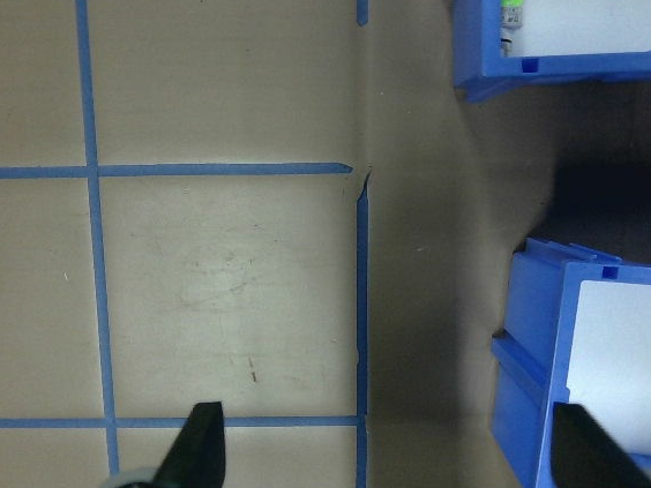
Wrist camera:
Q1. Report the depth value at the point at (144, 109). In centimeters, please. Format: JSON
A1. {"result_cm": 47.1}

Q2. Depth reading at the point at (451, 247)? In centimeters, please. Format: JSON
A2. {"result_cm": 48.2}

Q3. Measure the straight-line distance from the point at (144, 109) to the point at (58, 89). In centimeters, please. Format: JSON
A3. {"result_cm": 7.7}

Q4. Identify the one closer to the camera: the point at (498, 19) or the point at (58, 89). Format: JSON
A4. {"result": "point at (498, 19)"}

